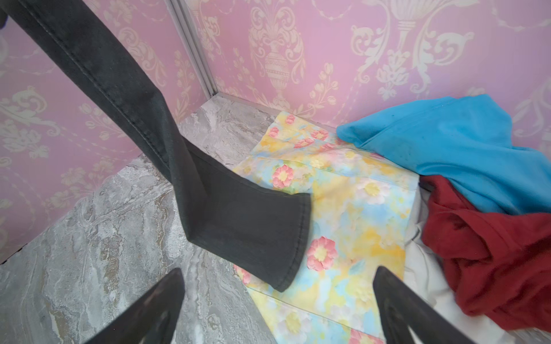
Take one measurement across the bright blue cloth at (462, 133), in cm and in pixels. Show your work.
True size: about 13.1 cm
Edge pixels: (441, 174), (482, 95)
Apparent size = sqrt((482 - 441)^2 + (174 - 95)^2) = 89 px
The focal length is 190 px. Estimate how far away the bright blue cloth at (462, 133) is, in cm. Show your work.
Depth = focal length * true size / apparent size = 190 * 13.1 / 89 = 28.0 cm
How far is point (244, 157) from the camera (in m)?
0.500
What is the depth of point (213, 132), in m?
0.583
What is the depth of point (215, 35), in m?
0.577
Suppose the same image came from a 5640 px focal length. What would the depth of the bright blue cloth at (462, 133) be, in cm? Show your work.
Depth = focal length * true size / apparent size = 5640 * 13.1 / 89 = 830.2 cm
